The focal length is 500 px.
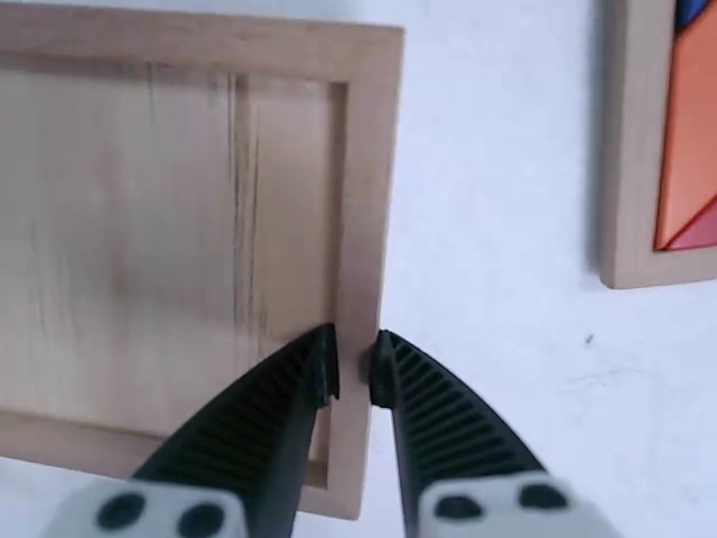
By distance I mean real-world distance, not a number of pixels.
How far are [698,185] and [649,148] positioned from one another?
0.020 meters

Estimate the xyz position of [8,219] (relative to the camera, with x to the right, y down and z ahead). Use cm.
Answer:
(-10.0, -1.4, 14.0)

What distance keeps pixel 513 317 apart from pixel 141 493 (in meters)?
0.133

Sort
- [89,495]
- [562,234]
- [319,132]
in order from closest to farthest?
[89,495], [319,132], [562,234]

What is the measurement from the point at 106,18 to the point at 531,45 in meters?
0.111

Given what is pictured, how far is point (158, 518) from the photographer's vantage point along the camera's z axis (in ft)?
0.235

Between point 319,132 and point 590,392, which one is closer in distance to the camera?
point 319,132

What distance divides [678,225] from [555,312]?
0.152 feet

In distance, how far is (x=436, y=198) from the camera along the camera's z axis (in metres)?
0.162

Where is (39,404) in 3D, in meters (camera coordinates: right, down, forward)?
(-0.106, 0.043, 0.162)

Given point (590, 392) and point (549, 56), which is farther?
point (590, 392)

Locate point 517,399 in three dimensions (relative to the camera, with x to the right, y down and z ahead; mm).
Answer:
(55, 49, 190)

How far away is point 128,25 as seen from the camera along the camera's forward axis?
0.376 ft

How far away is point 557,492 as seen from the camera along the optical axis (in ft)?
0.250

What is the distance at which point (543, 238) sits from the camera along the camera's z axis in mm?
166

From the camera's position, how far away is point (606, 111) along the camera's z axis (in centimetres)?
15.3

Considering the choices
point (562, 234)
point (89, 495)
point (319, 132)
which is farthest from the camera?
point (562, 234)

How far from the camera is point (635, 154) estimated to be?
6.00 inches

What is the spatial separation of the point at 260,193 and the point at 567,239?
10.0 cm

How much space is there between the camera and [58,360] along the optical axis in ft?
0.510

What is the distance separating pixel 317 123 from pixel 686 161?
0.111 meters

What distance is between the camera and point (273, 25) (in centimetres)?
11.2

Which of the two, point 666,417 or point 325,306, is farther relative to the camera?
point 666,417
